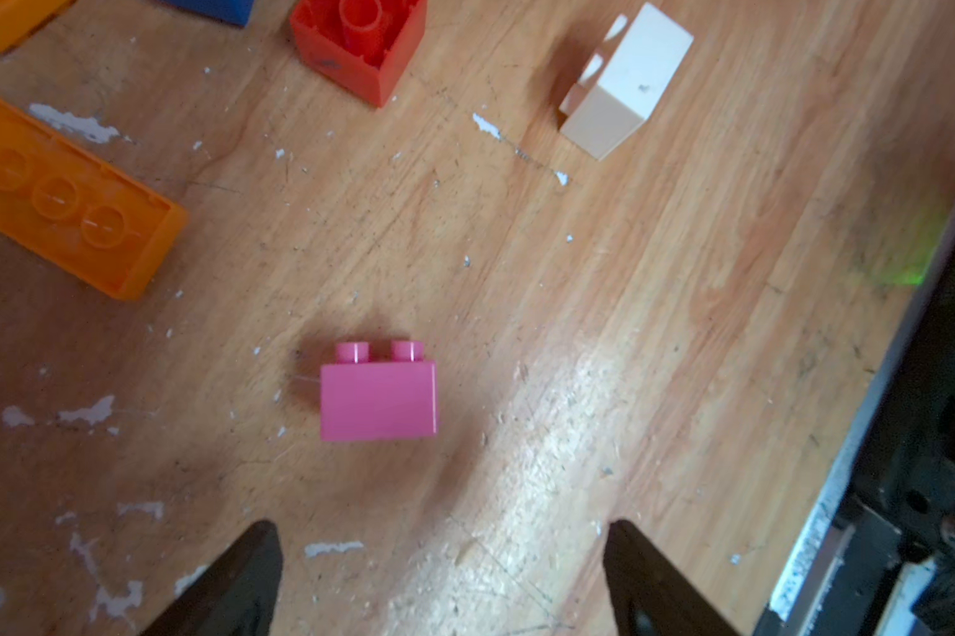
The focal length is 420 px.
Suppose the long orange brick at <53, 198> gets packed so it sits right over the upturned red brick at <360, 24>. In the photo, does the long orange brick at <53, 198> move right or left?
right
Using screen coordinates where y increases downward, is the dy needed to move a cursor from the white brick at <624, 80> to the long orange brick at <53, 198> positive or negative?
positive
If a crop mistakenly cut the white brick at <624, 80> out of the photo, which half was removed, right or left?
right
When the white brick at <624, 80> is pulled away from the pink brick at <379, 399>, which side of the white brick at <624, 80> goes first, left or right?
right
Trimming the picture from its left side, which would disappear sooner: the pink brick at <379, 399> or the long orange brick at <53, 198>?
the long orange brick
If you scatter-plot the objects' pixel coordinates on matplotlib's default y-up axes without inverting them, which of the long orange brick at <53, 198> or the upturned red brick at <360, 24> is plotted higher?
the long orange brick
